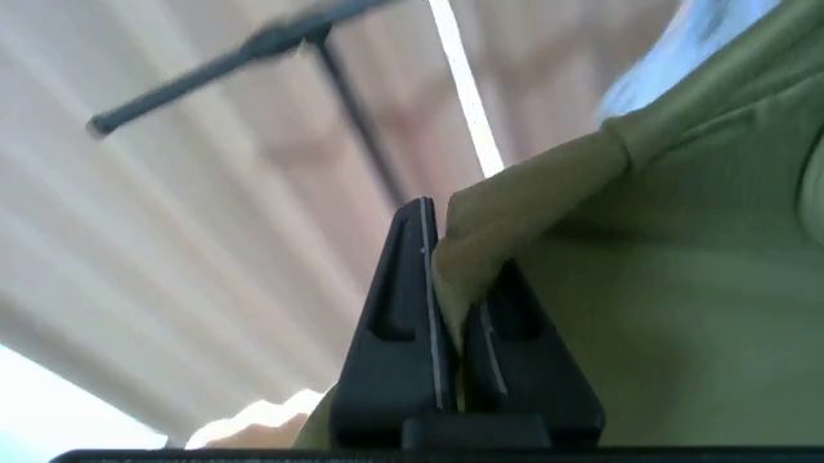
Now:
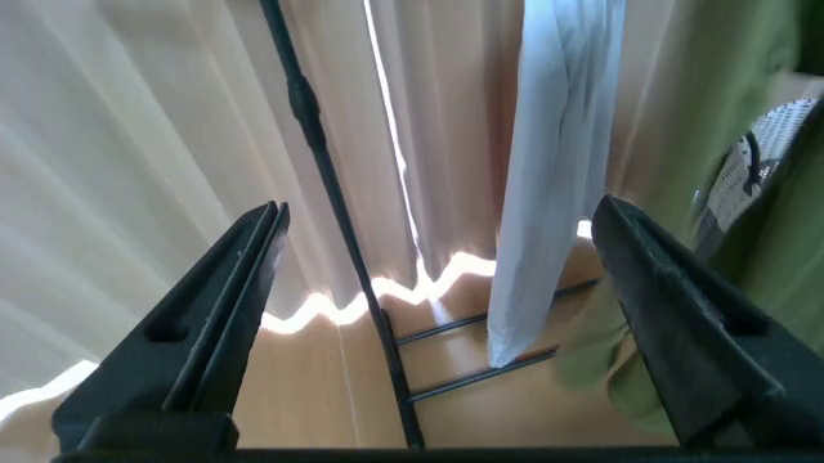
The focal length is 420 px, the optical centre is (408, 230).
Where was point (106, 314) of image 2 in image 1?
[266, 374]
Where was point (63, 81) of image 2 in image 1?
[239, 208]
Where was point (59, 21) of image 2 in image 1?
[238, 169]
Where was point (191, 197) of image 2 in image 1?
[329, 286]
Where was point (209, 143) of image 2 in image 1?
[342, 244]
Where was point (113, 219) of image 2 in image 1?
[272, 303]
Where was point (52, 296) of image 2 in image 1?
[229, 358]
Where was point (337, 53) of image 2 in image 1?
[448, 168]
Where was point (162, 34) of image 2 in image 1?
[306, 169]
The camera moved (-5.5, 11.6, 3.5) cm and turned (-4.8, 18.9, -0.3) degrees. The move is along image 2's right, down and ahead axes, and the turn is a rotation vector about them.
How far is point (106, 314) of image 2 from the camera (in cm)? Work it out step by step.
Same point in image 1: (266, 374)
Lens distortion: small
Corrected for the turn = (266, 374) rotated by (4.8, -18.9, 0.3) degrees = (91, 358)
Disparity in y = 358 - 314 = 44 px
Pixels from centre = 358 - 230 = 128 px
Depth = (focal length * move down - pixels from centre * move ahead) / disparity = (420 * 11.6 - 128 * 3.5) / 44 = (4872 - 448) / 44 = 4424 / 44 = 100.5 cm
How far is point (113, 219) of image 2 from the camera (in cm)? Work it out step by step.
Same point in image 1: (272, 303)
Lens distortion: small
Corrected for the turn = (272, 303) rotated by (4.8, -18.9, 0.3) degrees = (96, 276)
Disparity in y = 276 - 219 = 57 px
Pixels from centre = 276 - 230 = 46 px
Depth = (focal length * move down - pixels from centre * move ahead) / disparity = (420 * 11.6 - 46 * 3.5) / 57 = (4872 - 161) / 57 = 4711 / 57 = 82.6 cm
